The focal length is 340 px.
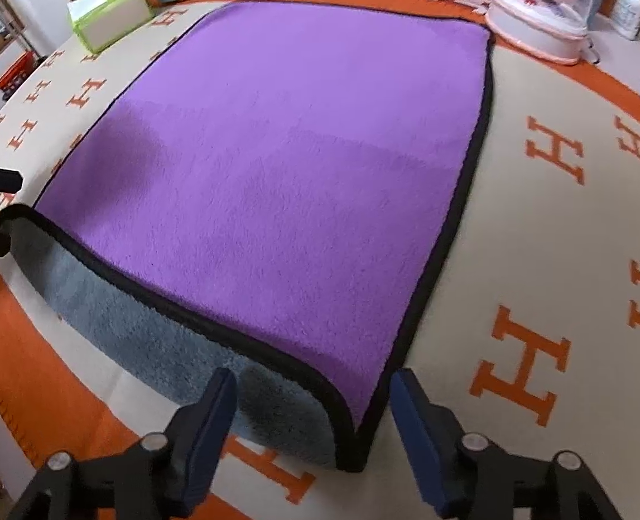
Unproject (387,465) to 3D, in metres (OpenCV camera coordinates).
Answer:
(0.029, 0.086, 0.123)

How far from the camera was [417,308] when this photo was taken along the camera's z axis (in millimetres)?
146

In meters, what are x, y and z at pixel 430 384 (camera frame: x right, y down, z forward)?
(0.048, 0.053, 0.135)

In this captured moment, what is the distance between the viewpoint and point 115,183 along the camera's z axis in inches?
7.82

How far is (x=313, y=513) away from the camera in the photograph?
11.6 cm

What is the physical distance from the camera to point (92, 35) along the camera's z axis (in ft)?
0.957

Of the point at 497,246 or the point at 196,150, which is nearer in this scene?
the point at 497,246

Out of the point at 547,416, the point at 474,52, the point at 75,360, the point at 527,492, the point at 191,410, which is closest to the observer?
the point at 527,492

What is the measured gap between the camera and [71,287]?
16.0 cm

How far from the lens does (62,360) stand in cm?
15.5

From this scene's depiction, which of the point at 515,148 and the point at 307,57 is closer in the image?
the point at 515,148

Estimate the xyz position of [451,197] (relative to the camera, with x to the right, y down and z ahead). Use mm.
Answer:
(69, -33, 168)

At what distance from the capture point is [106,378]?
14.8cm

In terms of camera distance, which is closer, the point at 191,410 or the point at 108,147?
the point at 191,410

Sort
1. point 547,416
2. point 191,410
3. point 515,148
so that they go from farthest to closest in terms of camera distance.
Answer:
point 515,148 → point 547,416 → point 191,410

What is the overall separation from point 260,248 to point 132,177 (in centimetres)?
11.2

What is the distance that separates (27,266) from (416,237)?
245mm

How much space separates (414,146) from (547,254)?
9.5 cm

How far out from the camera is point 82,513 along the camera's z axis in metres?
0.049

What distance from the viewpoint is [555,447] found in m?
0.114

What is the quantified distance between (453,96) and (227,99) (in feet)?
0.506

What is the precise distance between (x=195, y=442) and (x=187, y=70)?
0.925 feet
